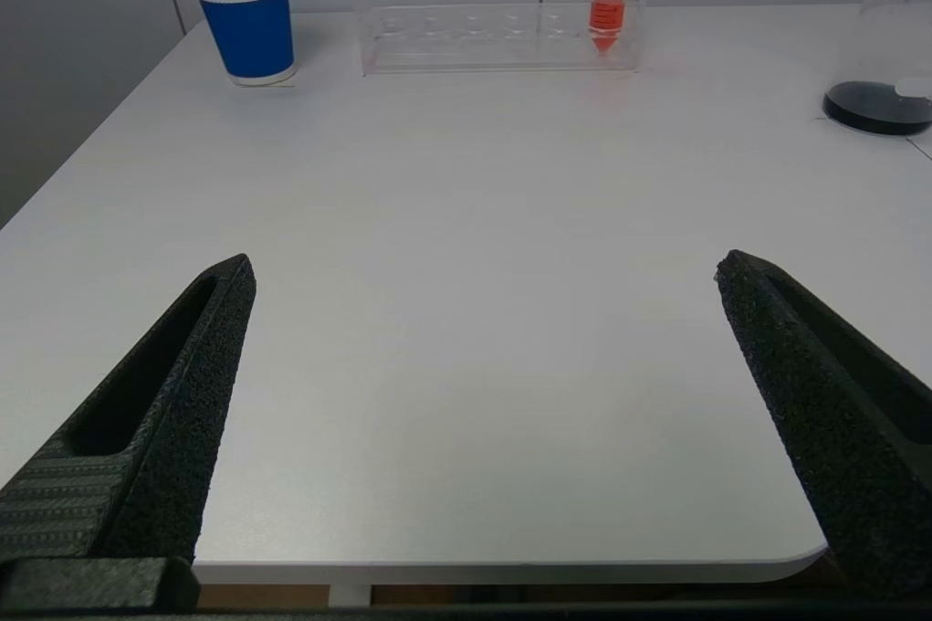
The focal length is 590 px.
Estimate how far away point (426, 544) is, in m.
0.217
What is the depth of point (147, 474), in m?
0.075
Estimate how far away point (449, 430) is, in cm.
25.4
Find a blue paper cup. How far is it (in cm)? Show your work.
Position in the image: (246, 20)
Endpoints: (209, 26), (291, 18)
Size in the image = sqrt((291 - 209)^2 + (26 - 18)^2) = 82 px
Physical size: about 6.5 cm
Depth = focal length * physical size / size in the image = 590 * 6.5 / 82 = 46.8 cm
